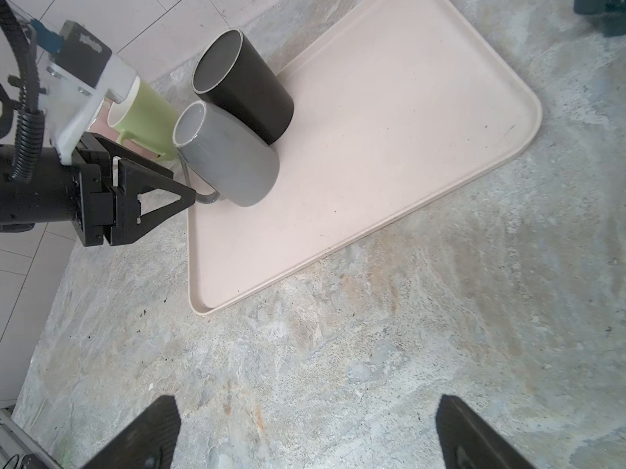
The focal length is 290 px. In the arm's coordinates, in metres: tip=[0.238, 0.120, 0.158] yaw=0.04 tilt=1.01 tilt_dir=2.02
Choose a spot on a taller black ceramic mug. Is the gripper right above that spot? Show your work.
Taller black ceramic mug: pixel (247, 87)
Where the gripper would land: (411, 398)
Gap right in the image ≈ -0.111 m
Gap up in the image ≈ 0.288 m
Image right, in the arm's axes = (cos(yaw), sin(yaw)) = (cos(0.04), sin(0.04)) = (0.999, 0.040)
Image up, in the arm's axes = (-sin(yaw), cos(yaw)) = (-0.040, 0.999)
Move = gap right * image right + gap up * image up = -0.111 * (0.999, 0.040) + 0.288 * (-0.040, 0.999) = (-0.122, 0.283) m
Target = tip + move = (0.238, 0.120) + (-0.122, 0.283) = (0.116, 0.403) m
Distance to move = sqrt((-0.122)^2 + 0.283^2) = 0.308 m
Lined up (within 0.02 m)? 0.308 >= 0.02, so no
